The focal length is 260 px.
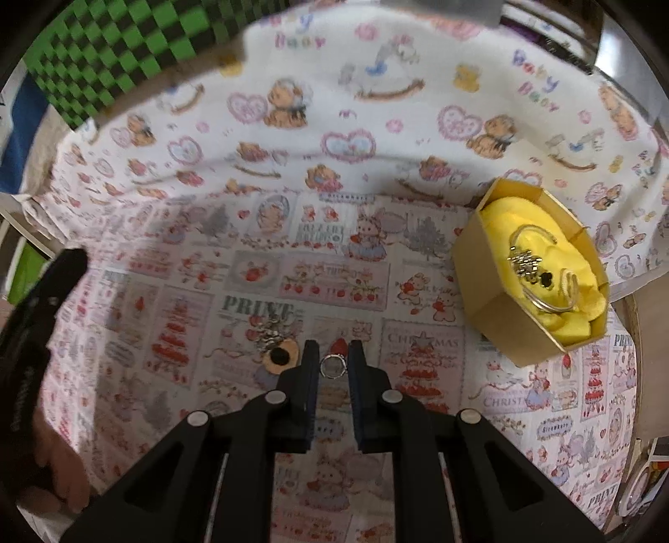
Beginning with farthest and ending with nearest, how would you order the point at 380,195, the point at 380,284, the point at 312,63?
the point at 380,195, the point at 380,284, the point at 312,63

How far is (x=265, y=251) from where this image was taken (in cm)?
18.4

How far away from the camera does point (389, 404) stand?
73 mm

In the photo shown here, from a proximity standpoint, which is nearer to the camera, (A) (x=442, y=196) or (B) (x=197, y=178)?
(A) (x=442, y=196)

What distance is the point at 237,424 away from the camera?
0.200 ft

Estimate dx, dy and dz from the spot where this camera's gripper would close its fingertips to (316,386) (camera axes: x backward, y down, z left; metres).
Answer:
(0.044, 0.001, 0.007)

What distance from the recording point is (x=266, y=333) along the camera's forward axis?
0.157 meters

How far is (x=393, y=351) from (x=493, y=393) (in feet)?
0.229

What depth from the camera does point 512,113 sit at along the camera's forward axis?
9.4 cm

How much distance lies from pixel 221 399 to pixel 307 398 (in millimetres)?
99

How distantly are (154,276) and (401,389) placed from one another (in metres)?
0.213

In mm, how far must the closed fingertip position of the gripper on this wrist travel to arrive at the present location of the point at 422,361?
53

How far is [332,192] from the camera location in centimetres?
19.6

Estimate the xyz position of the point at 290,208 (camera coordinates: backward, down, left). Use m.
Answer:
(-0.196, -0.058, 0.033)

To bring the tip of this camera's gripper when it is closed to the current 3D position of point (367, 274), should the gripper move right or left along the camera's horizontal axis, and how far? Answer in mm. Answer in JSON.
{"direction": "right", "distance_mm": 22}

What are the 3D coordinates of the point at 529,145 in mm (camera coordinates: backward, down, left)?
(-109, -86, -126)

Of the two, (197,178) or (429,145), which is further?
(197,178)

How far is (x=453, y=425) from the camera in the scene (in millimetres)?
65

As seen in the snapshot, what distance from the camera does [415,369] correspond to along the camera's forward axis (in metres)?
0.136

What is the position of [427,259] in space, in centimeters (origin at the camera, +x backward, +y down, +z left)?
(-16.8, -1.5, -6.6)

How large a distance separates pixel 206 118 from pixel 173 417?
21.1 centimetres

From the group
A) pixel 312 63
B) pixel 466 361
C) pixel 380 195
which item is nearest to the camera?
pixel 312 63

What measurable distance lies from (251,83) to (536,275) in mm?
214

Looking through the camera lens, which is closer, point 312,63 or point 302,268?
point 312,63

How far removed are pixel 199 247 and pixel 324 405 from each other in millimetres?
158

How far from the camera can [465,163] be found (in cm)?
14.3

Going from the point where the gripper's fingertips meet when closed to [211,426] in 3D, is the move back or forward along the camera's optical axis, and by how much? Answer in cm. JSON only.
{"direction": "back", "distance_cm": 6.7}
